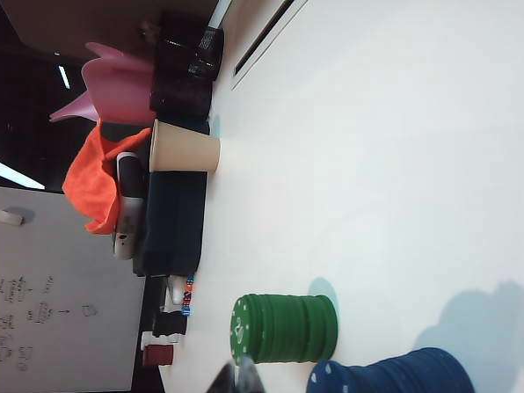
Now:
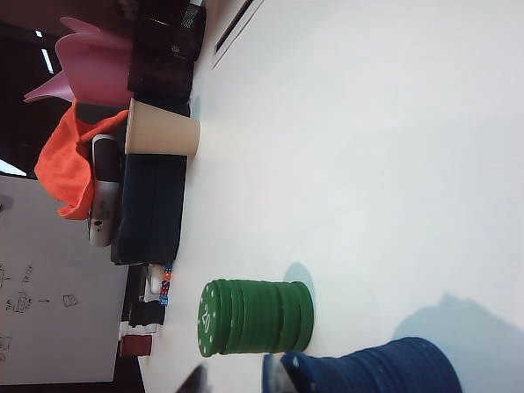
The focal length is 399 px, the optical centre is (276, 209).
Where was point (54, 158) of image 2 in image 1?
[81, 176]
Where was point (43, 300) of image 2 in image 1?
[63, 310]
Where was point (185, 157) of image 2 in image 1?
[205, 173]
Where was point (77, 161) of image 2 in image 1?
[103, 178]
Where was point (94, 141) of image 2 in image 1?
[118, 159]
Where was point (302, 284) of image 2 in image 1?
[325, 298]
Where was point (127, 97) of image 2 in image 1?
[149, 117]
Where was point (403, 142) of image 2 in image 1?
[419, 171]
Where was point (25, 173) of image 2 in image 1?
[43, 186]
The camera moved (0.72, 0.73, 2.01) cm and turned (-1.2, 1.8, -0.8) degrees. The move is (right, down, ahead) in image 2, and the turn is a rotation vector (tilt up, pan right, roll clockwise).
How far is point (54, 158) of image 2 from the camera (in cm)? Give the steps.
Same point in image 1: (81, 176)
Lens distortion: small
Corrected for the turn = (81, 176) rotated by (1.2, -1.8, 0.8) degrees = (65, 164)
Parallax in x = 65 - 54 = 11 px
Pixels from centre = 65 - 276 = -211 px
Depth = (focal length * move right - pixels from centre * move ahead) / parallax = (399 * 0.72 - (-211) * 2.01) / 11 = (287.28 - (-424.11)) / 11 = 711.39 / 11 = 64.7 cm
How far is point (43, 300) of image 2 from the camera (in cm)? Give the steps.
Same point in image 1: (63, 310)
Lens distortion: small
Corrected for the turn = (63, 310) rotated by (1.2, -1.8, 0.8) degrees = (46, 300)
Parallax in x = 46 - 43 = 3 px, too small to triangulate
Estimated depth ≈ 210.6 cm
